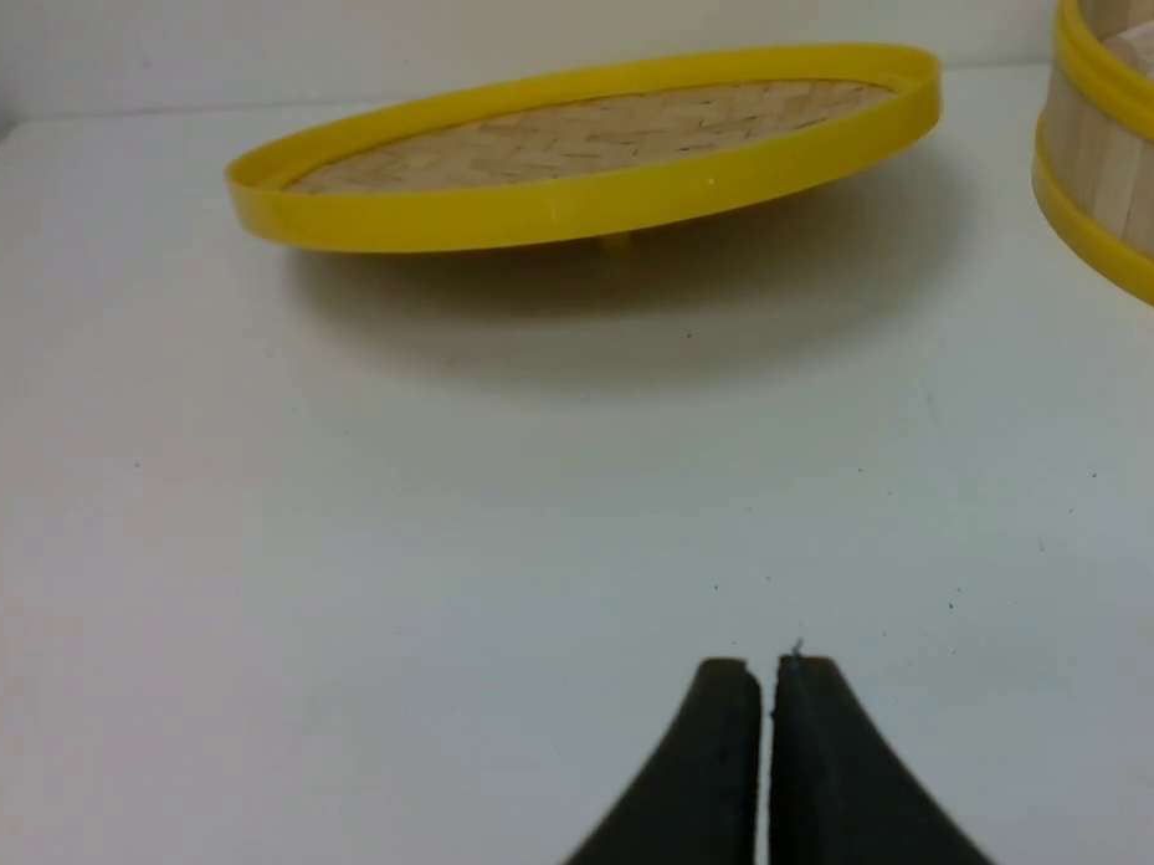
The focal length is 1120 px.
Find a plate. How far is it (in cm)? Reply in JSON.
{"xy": [665, 113], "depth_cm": 47.2}
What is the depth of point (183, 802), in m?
0.259
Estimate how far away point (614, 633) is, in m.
0.299
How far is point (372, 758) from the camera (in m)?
0.269
